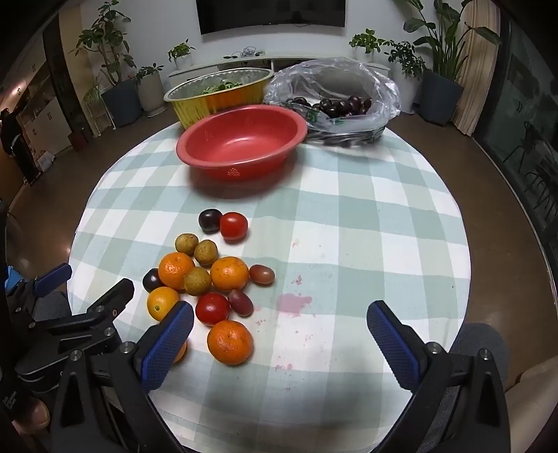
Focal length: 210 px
What's the actual width across the tomato located at 233,224?
3.1cm.

What's the straight distance from the green-and-white checked cloth located at 351,228 over to the tomato located at 233,224?
13.7cm.

I'm trying to tell which is farther from the camera, the green-and-white checked cloth or the red colander bowl.
The red colander bowl.

